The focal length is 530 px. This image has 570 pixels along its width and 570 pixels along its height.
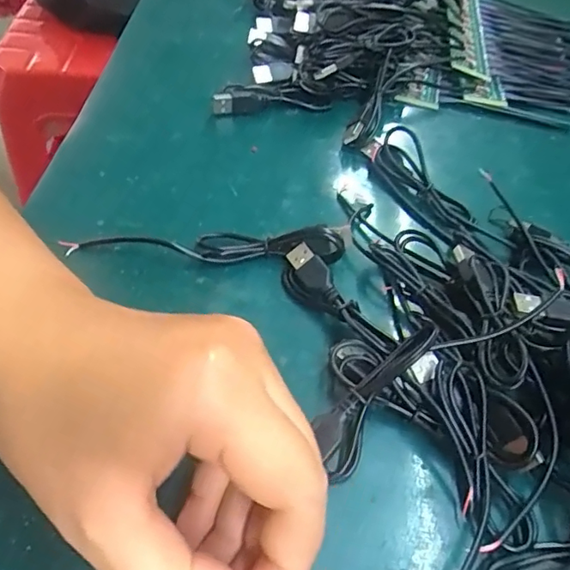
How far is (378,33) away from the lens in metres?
0.382

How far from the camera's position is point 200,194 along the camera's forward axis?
31.4 cm

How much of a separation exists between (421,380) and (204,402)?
0.123 m

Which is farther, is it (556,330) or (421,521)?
(556,330)

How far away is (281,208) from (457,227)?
0.334ft

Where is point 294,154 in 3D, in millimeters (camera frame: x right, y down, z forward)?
(6, -84, 342)

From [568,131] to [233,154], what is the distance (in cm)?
24.4

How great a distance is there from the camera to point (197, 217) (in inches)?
11.88

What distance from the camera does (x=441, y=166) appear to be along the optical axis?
1.140 feet

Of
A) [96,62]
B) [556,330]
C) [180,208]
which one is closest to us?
[556,330]

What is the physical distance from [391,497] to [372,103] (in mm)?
254

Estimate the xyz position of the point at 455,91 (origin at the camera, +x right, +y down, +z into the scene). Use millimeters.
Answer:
(127, -144, 396)

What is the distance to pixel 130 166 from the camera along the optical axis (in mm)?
325

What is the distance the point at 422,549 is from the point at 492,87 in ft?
1.086

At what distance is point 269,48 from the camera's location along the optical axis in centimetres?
39.4

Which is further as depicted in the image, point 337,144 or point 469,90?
point 469,90

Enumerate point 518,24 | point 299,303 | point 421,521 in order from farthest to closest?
point 518,24 → point 299,303 → point 421,521

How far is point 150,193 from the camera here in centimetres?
31.4

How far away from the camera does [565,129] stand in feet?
1.262

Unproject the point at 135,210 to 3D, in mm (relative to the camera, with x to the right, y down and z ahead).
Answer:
(-84, -42, 300)

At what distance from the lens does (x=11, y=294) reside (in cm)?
17.5

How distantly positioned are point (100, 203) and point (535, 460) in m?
0.251
